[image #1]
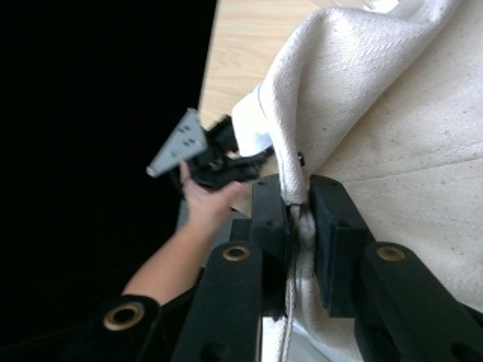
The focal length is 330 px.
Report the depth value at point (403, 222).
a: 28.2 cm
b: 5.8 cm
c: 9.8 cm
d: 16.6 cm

d

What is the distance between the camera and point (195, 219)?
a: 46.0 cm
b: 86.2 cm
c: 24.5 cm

a

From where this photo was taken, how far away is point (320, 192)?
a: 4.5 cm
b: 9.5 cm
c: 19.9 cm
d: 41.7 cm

b

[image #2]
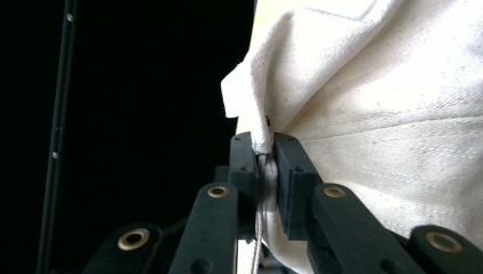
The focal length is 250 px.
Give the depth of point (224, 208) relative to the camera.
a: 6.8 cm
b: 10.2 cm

a

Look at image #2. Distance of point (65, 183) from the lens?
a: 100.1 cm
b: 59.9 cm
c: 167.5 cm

a

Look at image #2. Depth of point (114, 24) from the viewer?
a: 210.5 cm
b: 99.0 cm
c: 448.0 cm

b

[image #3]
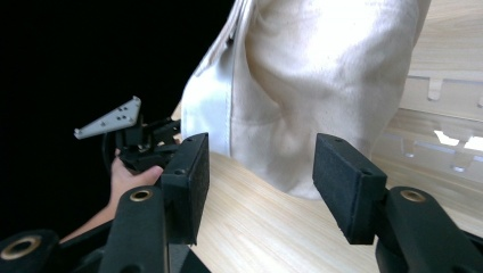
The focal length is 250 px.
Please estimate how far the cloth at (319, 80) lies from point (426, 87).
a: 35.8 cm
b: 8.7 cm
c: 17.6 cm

c

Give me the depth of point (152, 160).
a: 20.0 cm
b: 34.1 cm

b

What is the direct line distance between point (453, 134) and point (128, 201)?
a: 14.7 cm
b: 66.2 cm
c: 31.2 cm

c

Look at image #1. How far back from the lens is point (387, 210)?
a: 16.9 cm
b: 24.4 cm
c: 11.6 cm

a

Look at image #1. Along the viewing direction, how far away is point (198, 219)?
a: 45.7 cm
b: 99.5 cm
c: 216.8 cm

a

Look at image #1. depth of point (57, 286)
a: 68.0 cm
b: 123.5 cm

b

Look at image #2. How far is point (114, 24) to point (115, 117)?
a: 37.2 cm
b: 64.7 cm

a

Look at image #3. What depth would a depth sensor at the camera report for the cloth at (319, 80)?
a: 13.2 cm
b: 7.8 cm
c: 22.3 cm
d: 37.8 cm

a

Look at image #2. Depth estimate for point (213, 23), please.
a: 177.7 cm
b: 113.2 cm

b

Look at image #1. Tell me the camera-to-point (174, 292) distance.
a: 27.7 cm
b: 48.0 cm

b

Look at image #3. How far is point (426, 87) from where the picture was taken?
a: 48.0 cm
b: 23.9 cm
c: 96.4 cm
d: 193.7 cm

b

